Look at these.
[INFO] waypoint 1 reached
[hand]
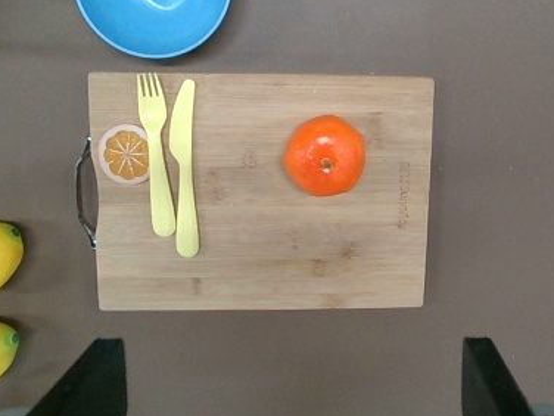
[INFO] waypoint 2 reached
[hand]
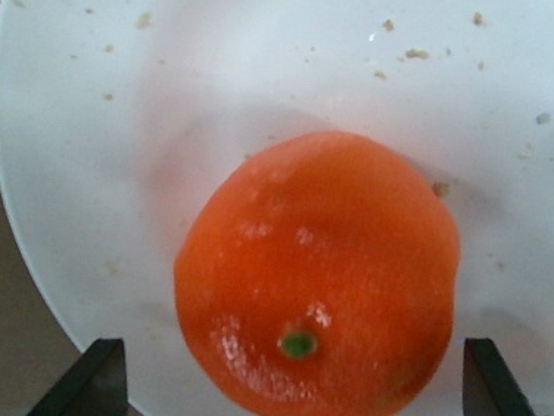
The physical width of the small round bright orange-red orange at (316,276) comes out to 69 mm.
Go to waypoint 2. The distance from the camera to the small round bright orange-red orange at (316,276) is 126 mm.
